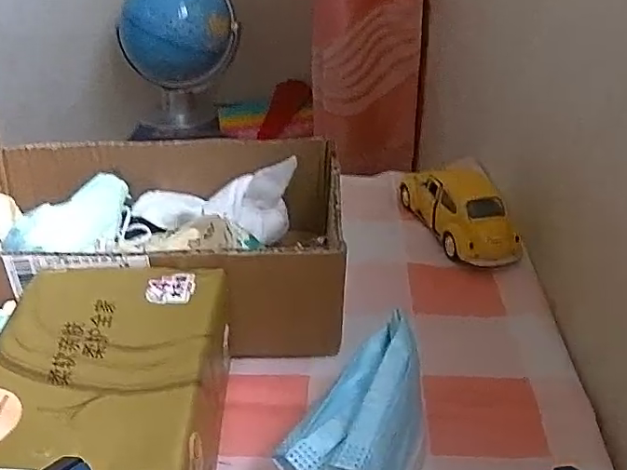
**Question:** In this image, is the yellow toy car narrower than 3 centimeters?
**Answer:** no

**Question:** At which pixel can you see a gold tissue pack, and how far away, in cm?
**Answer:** x=103, y=387, 24.3 centimeters

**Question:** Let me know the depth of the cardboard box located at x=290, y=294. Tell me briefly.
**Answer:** Approximately 33.2 centimeters.

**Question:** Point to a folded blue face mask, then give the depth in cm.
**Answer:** x=360, y=424, 24.5 centimeters

